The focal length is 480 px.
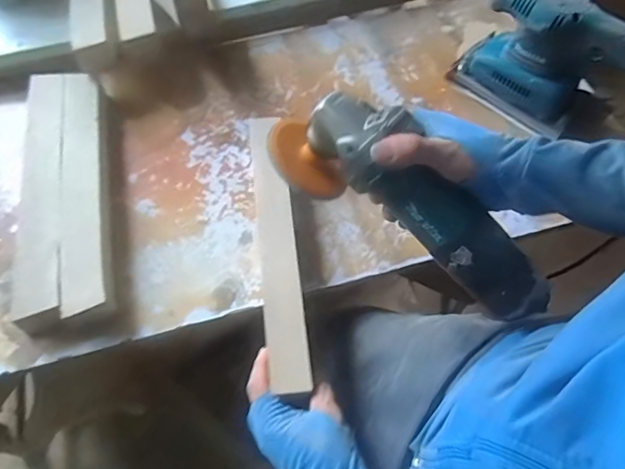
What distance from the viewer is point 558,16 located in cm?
55.1

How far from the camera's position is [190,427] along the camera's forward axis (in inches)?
45.29

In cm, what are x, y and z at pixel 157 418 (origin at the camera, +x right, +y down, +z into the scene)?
(-37.1, 44.2, 114.1)

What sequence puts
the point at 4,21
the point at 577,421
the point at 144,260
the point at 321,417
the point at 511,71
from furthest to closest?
the point at 4,21
the point at 511,71
the point at 144,260
the point at 321,417
the point at 577,421

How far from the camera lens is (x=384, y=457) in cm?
44.6

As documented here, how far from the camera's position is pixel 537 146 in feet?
1.25

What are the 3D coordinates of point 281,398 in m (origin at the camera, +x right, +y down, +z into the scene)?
(-0.029, 0.151, 0.438)

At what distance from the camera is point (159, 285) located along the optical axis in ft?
1.78

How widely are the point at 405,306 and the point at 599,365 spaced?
39.85 inches

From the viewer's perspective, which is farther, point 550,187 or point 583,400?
point 550,187

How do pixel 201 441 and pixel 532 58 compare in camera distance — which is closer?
pixel 532 58

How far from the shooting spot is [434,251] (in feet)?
1.44

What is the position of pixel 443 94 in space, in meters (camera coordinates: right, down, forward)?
(0.192, -0.207, 0.701)

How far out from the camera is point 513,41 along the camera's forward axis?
0.62m

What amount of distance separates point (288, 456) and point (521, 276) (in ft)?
0.83

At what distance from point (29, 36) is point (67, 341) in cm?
47.3

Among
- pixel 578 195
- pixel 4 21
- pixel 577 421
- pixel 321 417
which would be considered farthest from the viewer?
pixel 4 21

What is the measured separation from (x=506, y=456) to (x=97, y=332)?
42.0 cm

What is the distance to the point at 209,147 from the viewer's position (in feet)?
2.12

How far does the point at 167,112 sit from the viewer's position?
0.68 metres

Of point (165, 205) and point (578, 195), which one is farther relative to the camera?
point (165, 205)

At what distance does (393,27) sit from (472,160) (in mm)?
469

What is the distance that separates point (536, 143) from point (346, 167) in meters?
0.16
